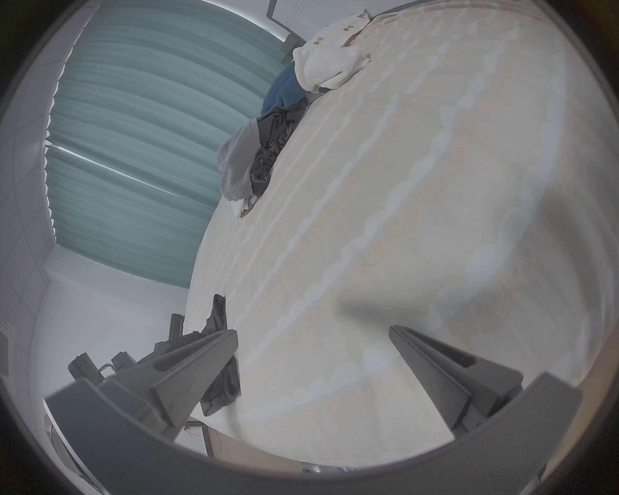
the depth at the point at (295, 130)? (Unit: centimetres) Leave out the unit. 36.1
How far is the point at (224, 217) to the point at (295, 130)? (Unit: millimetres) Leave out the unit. 521
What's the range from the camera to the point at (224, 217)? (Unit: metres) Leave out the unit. 0.714
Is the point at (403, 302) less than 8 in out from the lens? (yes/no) yes
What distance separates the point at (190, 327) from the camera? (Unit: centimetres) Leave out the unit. 72.5
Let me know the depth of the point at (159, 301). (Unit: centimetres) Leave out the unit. 189.7
